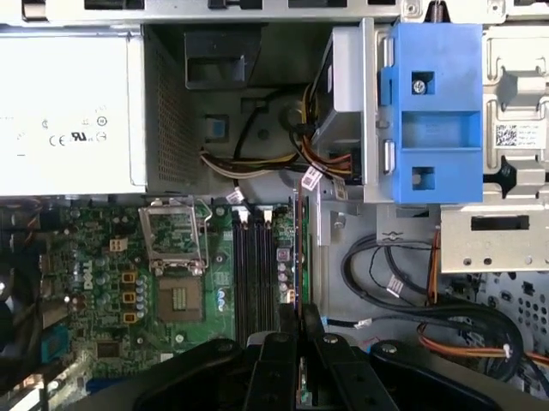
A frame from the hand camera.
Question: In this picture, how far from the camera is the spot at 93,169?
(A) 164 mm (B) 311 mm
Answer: (A)

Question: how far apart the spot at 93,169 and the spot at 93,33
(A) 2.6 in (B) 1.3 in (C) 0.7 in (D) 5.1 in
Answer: (A)

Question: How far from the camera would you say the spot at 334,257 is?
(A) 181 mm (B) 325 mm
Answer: (B)

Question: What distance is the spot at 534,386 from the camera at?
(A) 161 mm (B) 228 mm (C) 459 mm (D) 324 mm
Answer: (B)

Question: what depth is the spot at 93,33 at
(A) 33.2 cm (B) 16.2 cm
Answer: (B)

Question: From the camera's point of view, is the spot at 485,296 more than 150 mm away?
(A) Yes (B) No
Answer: (A)

